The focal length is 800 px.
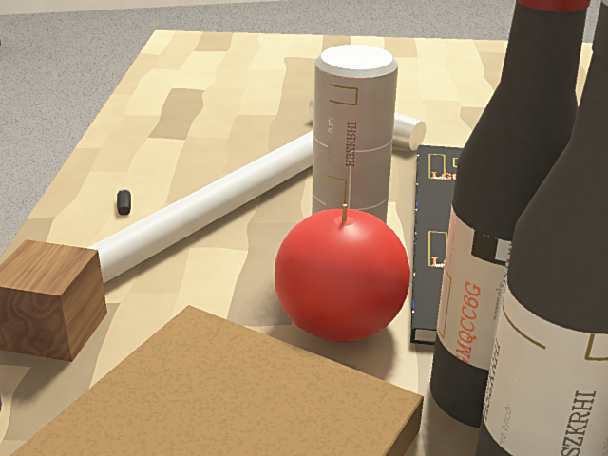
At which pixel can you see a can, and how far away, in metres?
(353, 128), 0.501 metres

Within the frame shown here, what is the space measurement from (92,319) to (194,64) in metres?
0.461

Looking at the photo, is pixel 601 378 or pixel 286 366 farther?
pixel 286 366

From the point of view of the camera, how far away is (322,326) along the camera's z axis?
1.451 feet

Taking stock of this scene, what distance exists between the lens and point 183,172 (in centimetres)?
65.5

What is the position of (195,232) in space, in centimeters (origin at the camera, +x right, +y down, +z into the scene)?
(-7.8, 0.3, 57.6)

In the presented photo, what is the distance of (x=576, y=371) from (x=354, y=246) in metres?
0.154

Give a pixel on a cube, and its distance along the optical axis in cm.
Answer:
(46, 299), 43.5 cm

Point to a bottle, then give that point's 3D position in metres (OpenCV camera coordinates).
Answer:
[591, 251], at (0.104, 0.008, 0.287)

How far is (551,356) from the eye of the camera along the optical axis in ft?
1.023

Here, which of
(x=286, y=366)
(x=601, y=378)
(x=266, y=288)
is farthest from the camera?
(x=266, y=288)

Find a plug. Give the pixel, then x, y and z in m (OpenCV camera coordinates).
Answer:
(123,201), at (-0.134, -0.019, 0.596)

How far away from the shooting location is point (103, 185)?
0.634 m

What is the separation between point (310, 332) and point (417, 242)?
0.127m

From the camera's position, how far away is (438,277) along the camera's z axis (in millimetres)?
510

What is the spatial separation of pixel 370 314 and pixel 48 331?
0.179 metres

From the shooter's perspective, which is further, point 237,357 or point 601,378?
point 237,357

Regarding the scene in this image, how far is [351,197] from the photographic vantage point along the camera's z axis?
52.6 cm

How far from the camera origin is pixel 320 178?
1.743 feet

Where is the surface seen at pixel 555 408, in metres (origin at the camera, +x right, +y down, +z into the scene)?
(0.102, 0.073, 0.323)

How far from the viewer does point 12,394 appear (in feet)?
1.420
